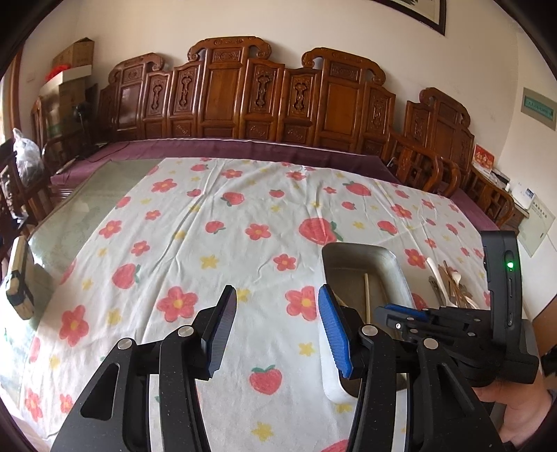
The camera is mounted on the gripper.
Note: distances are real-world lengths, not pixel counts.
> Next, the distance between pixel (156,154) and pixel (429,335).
117.9 centimeters
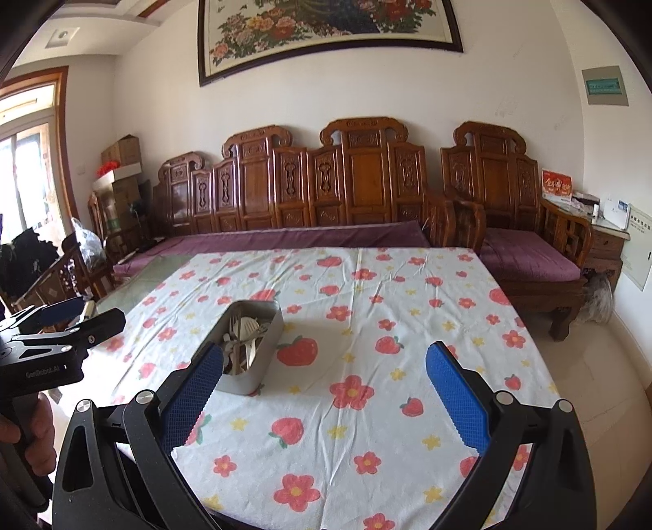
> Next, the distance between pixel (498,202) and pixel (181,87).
242.2 centimeters
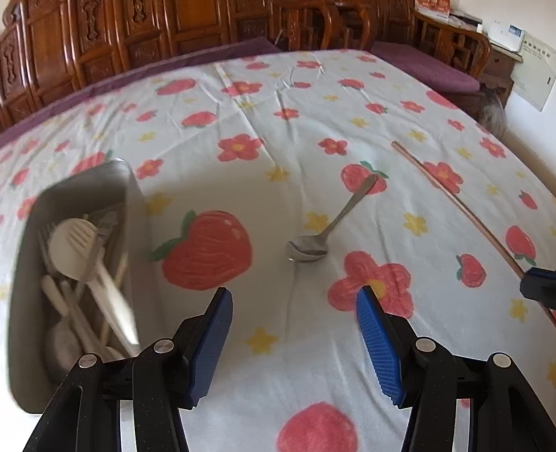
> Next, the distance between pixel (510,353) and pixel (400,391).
18.8 centimeters
